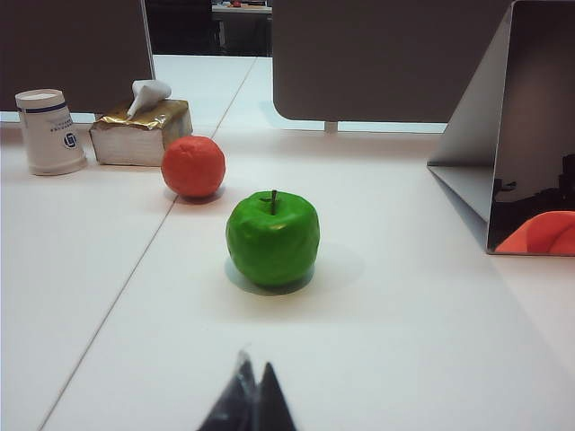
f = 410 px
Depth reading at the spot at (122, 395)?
It's about 26 cm away.
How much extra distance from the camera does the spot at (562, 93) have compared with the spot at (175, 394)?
My estimate is 11 cm.
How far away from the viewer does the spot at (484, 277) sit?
The depth is 37 cm.
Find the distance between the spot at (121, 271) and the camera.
37 cm from the camera.
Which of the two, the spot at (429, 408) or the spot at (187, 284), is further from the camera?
That would be the spot at (187, 284).
